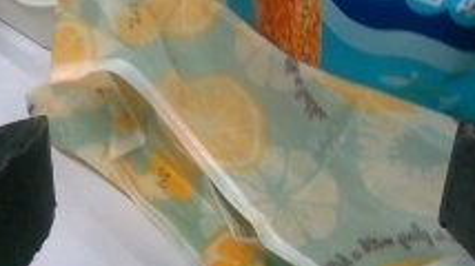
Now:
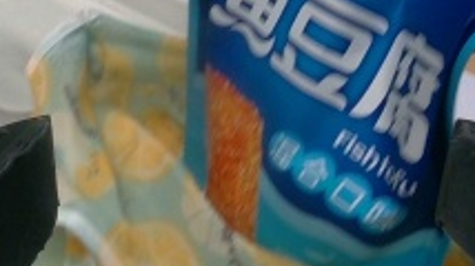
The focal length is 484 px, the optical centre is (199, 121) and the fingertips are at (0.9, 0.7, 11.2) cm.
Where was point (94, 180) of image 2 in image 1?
[137, 29]
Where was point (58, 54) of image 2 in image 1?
out of view
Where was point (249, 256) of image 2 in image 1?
[319, 82]
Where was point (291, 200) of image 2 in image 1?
[362, 20]
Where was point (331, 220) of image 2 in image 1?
[413, 29]
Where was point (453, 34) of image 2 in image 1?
out of view
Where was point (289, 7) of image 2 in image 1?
out of view
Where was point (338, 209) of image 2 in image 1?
[423, 6]
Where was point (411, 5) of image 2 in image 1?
out of view
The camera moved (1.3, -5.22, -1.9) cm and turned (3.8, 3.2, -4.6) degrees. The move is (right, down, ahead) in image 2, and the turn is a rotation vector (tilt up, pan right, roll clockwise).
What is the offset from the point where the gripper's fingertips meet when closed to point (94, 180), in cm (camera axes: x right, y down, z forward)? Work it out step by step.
Match in image 1: (137, 29)
Lens distortion: small
Without the rotation = (137, 29) rotated by (-3.8, -3.2, 4.6) degrees = (116, 56)
Shift in y = 56 − 180 = -124 px
Pixels from centre = 56 − 121 = -65 px
Depth = (focal length × move down − pixels from centre × move ahead) / shift = (484 × (-5.22) − (-65) × (-1.9)) / (-124) = (-2526.48 − 123.5) / (-124) = -2649.98 / (-124) = 21.4 cm
Right of the camera = (x − centre x) × depth / focal length = (94 − 199) × 21.4 / 484 = -4.6 cm
Down from the camera = (y − centre y) × depth / focal length = (180 − 121) × 21.4 / 484 = 2.6 cm
Offset = (right, down, depth) − fingertips = (-4.6, 2.6, 21.4) − (0.9, 0.7, 11.2) = (-5.5, 1.9, 10.2) cm
Between the fingers? no
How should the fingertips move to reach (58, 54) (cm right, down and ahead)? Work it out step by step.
Match in image 1: out of view, so can't triangulate
Depth ≈ 24.1 cm
Right of the camera = (x − centre x) × depth / focal length = (58 − 199) × 24.1 / 484 = -7.0 cm
Down from the camera = (y − centre y) × depth / focal length = (54 − 121) × 24.1 / 484 = -3.3 cm
Offset = (right, down, depth) − fingertips = (-7.0, -3.3, 24.1) − (0.9, 0.7, 11.2) = (-7.9, -4.0, 12.9) cm
Between the fingers? no
